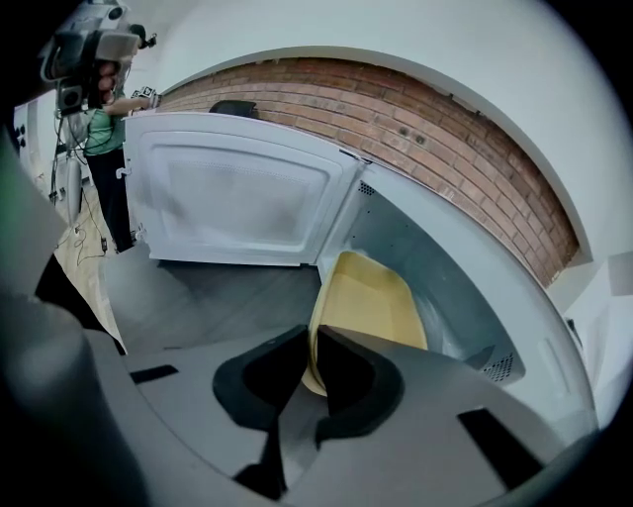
| farthest of pixel 260,268 and the open door located at 233,194 | pixel 260,268 |
| the yellow container located at 370,303 z distance from camera | 19.7 cm |
| pixel 298,223 camera depth | 28.1 cm |
| distance camera to pixel 190,165 | 15.6 cm |
| spatial distance the yellow container located at 370,303 to pixel 351,124 | 70.0 cm |
| pixel 347,231 depth | 31.3 cm |
| pixel 351,124 distance to camera | 51.5 cm |
| pixel 406,294 distance from lens | 19.1 cm |
